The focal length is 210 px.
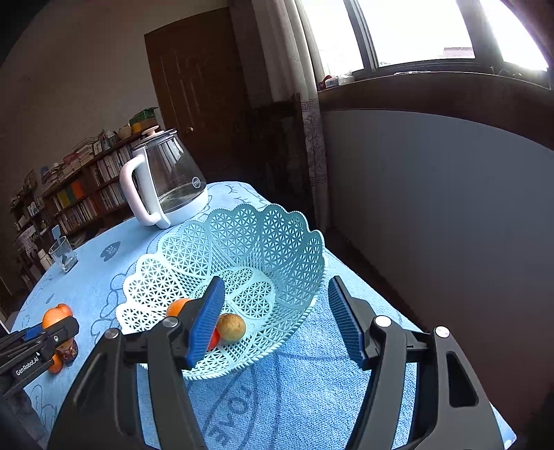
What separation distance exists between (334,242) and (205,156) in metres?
1.355

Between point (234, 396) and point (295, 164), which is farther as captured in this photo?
point (295, 164)

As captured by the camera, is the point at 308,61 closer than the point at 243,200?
No

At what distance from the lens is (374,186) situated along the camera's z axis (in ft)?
2.509

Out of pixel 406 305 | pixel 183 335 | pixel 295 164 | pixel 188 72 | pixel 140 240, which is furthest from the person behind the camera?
pixel 188 72

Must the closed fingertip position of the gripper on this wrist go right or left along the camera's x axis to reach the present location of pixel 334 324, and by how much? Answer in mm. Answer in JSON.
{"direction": "right", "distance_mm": 50}

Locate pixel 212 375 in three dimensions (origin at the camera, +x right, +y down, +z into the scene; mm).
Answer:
(-37, 89, 100)

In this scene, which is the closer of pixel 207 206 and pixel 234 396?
pixel 234 396

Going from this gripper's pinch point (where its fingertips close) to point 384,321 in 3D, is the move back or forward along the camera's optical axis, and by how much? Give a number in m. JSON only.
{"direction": "back", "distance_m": 0.058}

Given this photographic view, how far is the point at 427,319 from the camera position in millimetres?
587

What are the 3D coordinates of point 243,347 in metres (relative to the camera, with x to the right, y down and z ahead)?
(-0.027, 0.103, 0.159)

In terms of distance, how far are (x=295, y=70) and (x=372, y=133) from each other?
513mm

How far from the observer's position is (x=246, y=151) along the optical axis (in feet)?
6.031

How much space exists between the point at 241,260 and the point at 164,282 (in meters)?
0.101

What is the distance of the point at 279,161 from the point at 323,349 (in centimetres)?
117.6

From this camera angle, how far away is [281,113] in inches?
40.56

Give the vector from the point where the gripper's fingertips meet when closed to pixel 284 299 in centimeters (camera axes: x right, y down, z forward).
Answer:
(0.9, 3.3, 6.4)

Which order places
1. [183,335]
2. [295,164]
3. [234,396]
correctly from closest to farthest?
1. [183,335]
2. [234,396]
3. [295,164]

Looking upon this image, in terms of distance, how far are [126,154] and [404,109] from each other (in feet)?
6.376

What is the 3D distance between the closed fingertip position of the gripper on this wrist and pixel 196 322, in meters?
0.062

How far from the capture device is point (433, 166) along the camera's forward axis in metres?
0.445

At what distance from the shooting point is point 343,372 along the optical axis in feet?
0.403

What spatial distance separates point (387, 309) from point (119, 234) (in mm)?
565

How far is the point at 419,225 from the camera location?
56.8 centimetres

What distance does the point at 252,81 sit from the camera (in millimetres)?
1292

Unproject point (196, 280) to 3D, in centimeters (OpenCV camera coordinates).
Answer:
(-9.8, 6.8, 24.8)

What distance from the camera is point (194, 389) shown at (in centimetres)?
13.1
